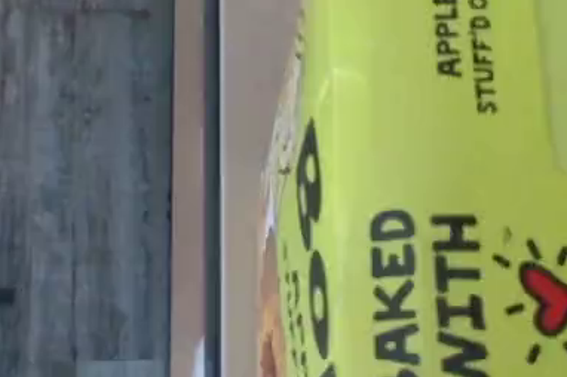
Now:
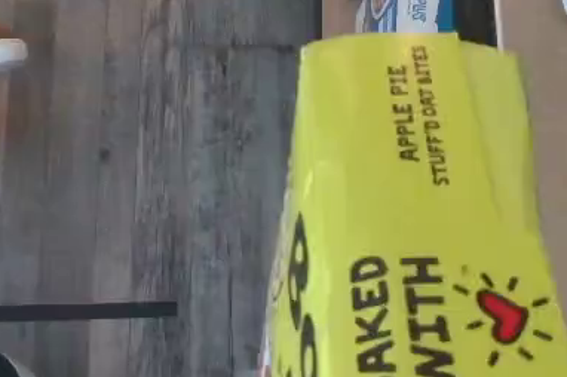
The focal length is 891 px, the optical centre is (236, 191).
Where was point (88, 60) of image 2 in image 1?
out of view
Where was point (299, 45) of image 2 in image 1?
[155, 10]
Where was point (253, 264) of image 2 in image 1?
[99, 247]
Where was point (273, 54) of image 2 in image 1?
[126, 20]
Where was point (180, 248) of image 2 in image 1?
[20, 230]
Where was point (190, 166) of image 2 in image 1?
[33, 141]
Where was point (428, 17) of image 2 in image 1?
out of view
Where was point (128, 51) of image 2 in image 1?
out of view
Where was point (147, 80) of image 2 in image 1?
out of view
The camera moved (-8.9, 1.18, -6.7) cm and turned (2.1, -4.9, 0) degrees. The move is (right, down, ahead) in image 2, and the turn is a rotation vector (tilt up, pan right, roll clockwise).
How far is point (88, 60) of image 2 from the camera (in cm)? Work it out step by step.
Match in image 1: out of view, so can't triangulate
Depth by eye ≈ 117.5 cm
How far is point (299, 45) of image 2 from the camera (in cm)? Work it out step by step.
Match in image 1: (155, 10)
Lens distortion: small
With the camera's turn undone = (155, 10) rotated by (-2.1, 4.9, 0) degrees = (232, 44)
Parallax in x = 232 − 299 = -67 px
Pixels from centre = 232 − 236 = -4 px
Depth = (focal length × move right − pixels from centre × move ahead) ÷ parallax = (891 × (-8.9) − (-4) × (-6.7)) ÷ (-67) = (-7929.9 − 26.8) ÷ (-67) = -7956.7 ÷ (-67) = 118.8 cm
